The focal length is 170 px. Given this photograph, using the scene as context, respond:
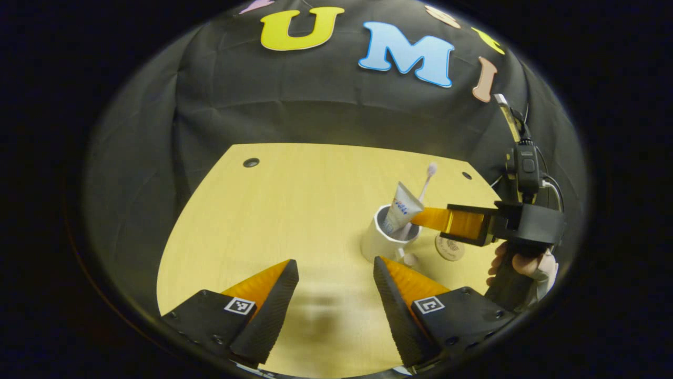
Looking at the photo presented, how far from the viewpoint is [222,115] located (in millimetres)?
581

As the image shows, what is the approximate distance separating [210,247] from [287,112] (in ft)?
2.070

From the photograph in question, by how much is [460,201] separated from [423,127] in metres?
0.420

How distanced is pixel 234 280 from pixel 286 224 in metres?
0.179

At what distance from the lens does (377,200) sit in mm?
438

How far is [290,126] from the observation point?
661mm

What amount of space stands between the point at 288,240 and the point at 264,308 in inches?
10.03

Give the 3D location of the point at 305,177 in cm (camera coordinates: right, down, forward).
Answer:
(-9.2, -4.8, 48.6)

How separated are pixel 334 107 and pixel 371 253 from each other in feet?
2.048

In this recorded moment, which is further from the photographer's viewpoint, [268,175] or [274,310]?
[268,175]

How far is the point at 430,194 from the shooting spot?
1.583 feet

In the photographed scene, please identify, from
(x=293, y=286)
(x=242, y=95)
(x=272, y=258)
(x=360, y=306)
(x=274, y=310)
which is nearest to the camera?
(x=274, y=310)

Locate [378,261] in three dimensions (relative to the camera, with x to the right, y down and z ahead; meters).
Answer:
(0.038, 0.073, 0.139)

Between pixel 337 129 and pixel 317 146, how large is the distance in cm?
12.7

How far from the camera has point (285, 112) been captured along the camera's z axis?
61.8 centimetres

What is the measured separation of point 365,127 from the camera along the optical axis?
670 millimetres

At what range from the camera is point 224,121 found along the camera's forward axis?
60.6cm

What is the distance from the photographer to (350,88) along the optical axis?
1.829 feet

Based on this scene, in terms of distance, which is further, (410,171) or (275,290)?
(410,171)

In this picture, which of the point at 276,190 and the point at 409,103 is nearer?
the point at 276,190

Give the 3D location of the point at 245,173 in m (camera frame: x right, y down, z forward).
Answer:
(-0.291, -0.062, 0.472)

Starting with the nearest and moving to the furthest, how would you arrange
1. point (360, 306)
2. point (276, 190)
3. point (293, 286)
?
point (293, 286), point (360, 306), point (276, 190)

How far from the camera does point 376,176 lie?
528 mm
